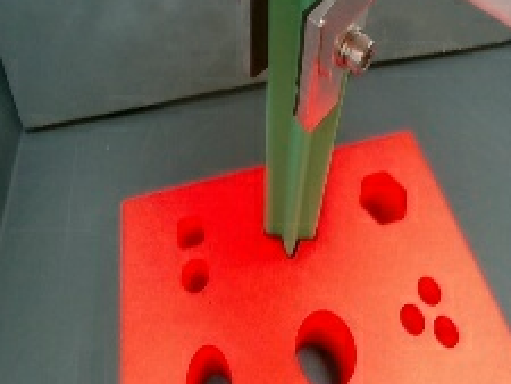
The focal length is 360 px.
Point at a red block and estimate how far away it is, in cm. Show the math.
Location: (391, 287)
Endpoints: (121, 287), (487, 287)
Size in pixels = 487 - 121 = 366 px
Actual size ~ 23.6 cm
Distance from the camera = focal length * actual size / size in pixels = 360 * 23.6 / 366 = 23.2 cm
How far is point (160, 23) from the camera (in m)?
0.354
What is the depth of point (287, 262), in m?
0.236
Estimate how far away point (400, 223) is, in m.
0.252
